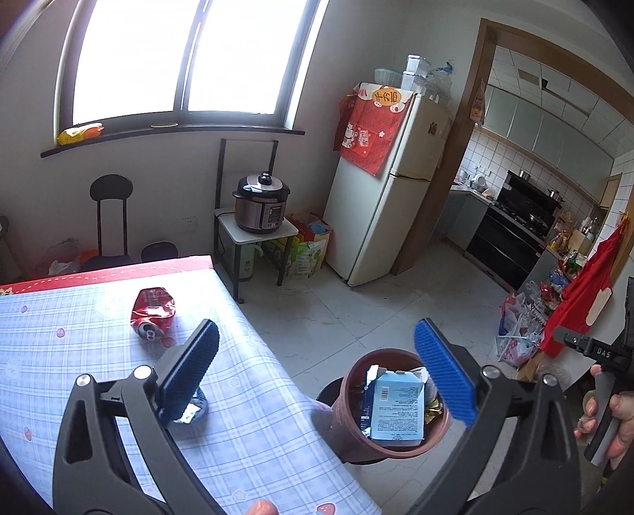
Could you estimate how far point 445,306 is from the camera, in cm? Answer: 183 centimeters
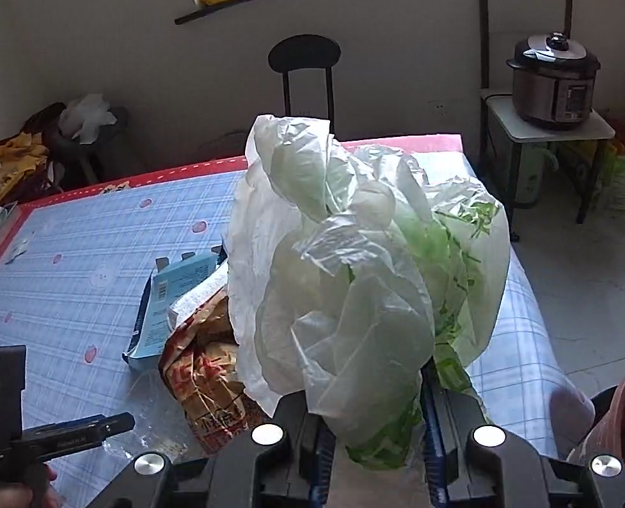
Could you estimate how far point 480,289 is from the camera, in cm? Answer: 11 centimeters
